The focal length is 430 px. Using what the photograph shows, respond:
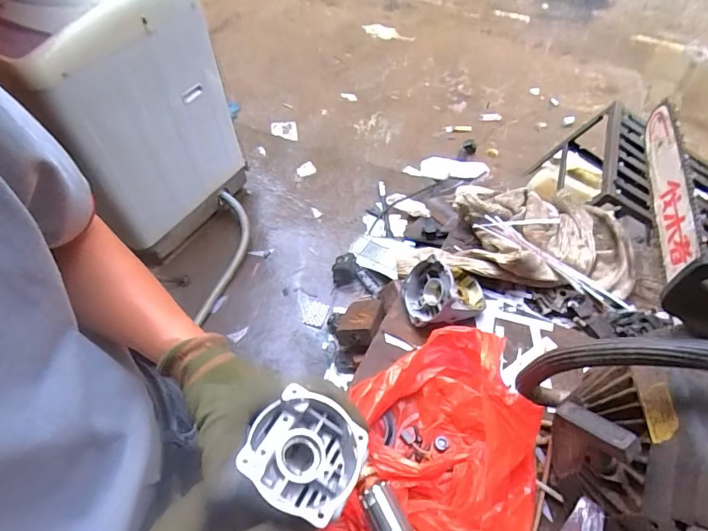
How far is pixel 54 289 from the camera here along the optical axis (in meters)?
0.302

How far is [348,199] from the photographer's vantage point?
1909 mm

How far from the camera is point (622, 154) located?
44.36 inches

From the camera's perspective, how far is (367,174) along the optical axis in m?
2.018

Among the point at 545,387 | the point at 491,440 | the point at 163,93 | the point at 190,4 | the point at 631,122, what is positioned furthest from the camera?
the point at 163,93

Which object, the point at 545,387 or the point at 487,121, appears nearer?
the point at 545,387

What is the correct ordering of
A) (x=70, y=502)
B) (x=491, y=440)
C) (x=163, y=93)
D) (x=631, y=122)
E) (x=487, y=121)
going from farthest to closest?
1. (x=487, y=121)
2. (x=163, y=93)
3. (x=631, y=122)
4. (x=491, y=440)
5. (x=70, y=502)

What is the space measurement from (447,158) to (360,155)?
49.4 cm

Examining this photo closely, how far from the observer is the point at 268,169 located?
2.066 metres

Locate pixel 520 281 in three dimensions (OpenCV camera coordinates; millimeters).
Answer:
(243, 23, 635)

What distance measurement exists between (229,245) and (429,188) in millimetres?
889

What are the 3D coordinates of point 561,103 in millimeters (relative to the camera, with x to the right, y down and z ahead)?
(1133, -883, 2371)

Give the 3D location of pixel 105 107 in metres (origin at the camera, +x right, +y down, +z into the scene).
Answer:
(-0.911, -0.578, 1.590)

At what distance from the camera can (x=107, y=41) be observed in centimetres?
145.7

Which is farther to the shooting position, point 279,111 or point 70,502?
point 279,111

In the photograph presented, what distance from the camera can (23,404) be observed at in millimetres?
282

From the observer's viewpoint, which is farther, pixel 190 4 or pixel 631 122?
pixel 190 4

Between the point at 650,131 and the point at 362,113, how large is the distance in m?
1.974

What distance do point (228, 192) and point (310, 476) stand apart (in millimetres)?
1718

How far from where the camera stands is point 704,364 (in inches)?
13.37

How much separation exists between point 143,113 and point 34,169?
154.4cm

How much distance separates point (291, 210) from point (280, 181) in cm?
19.0

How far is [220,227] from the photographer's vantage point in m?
1.811
